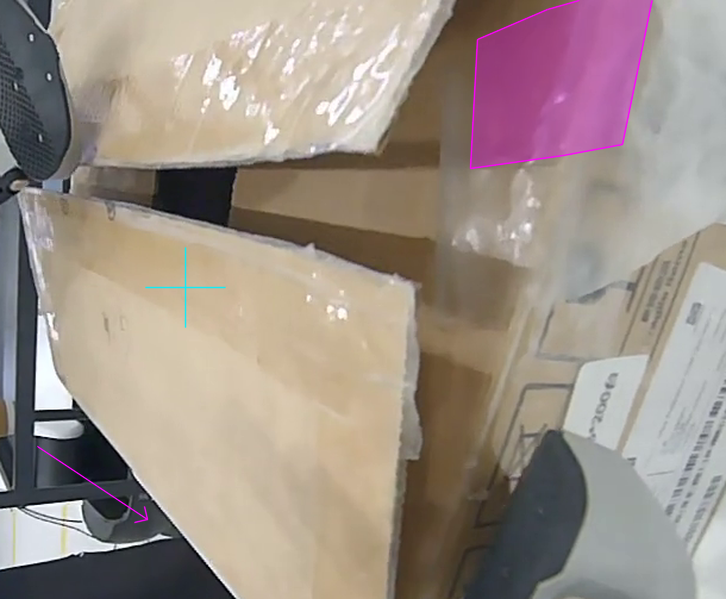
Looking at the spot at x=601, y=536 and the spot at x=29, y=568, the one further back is the spot at x=29, y=568.
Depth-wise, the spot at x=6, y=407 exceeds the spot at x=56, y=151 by 55.9 centimeters.
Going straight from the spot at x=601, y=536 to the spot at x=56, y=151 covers 19.9 centimeters.
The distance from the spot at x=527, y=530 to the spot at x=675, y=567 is 2.1 centimeters.
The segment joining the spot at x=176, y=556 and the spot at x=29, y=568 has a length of 26.0 centimeters.
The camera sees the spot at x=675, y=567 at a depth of 8.4 centimeters.
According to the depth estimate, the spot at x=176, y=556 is 95.2 centimeters from the camera.
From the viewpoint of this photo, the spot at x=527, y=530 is 9.3 centimeters away.
